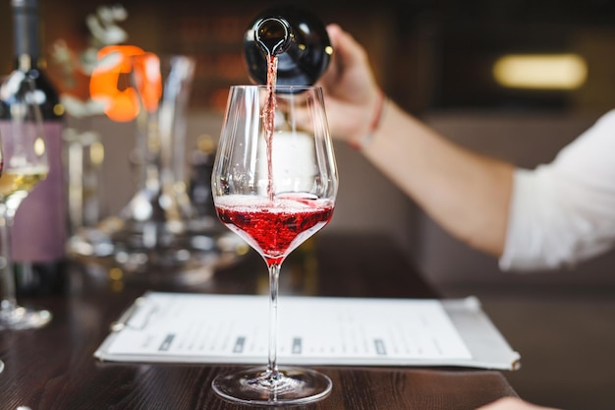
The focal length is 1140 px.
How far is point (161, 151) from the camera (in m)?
1.199
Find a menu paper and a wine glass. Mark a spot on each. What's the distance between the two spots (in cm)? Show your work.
Menu paper: at (307, 330), depth ~ 94.7 cm
Wine glass: at (274, 209), depth ~ 82.4 cm
Gap in the image plane ~ 10.4 cm
Depth gap = 94.7 - 82.4 = 12.3 cm
Total distance = sqrt(gap in the image plane**2 + depth gap**2) = sqrt(10.4**2 + 12.3**2) = 16.1 cm
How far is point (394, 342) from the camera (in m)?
0.918
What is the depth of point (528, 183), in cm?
127.2
